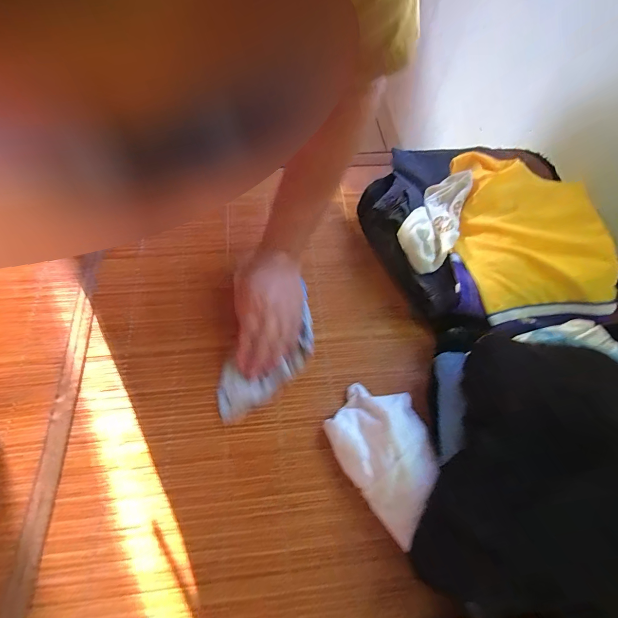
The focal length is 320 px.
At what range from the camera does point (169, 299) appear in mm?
431

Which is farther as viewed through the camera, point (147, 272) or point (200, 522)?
point (147, 272)

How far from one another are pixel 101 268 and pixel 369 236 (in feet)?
1.233

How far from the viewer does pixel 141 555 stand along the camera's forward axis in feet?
0.989

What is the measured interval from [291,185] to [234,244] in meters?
0.141

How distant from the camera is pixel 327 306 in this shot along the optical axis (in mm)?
440

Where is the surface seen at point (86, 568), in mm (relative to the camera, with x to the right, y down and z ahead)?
(-203, 237, 293)

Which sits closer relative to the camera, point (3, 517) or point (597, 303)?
point (3, 517)

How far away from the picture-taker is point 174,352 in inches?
15.66

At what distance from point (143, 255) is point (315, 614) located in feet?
1.481

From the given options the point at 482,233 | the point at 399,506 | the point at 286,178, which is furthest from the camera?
the point at 482,233

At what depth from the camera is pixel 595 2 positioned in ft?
2.185

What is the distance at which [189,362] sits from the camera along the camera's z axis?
1.287 ft

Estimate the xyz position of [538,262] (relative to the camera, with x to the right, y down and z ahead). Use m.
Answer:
(0.278, -0.057, 0.396)

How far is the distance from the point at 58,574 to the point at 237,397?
0.706 feet

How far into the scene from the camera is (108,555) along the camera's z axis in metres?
0.299

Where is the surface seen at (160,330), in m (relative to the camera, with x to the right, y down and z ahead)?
(-0.188, 0.026, 0.409)

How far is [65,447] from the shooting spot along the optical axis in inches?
13.46

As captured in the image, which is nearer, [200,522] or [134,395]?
[200,522]

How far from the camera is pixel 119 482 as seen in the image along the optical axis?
1.090 feet

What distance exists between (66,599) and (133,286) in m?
0.323

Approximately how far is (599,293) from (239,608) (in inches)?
20.07

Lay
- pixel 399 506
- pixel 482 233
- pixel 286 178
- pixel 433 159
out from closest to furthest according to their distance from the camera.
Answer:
pixel 399 506 → pixel 286 178 → pixel 482 233 → pixel 433 159
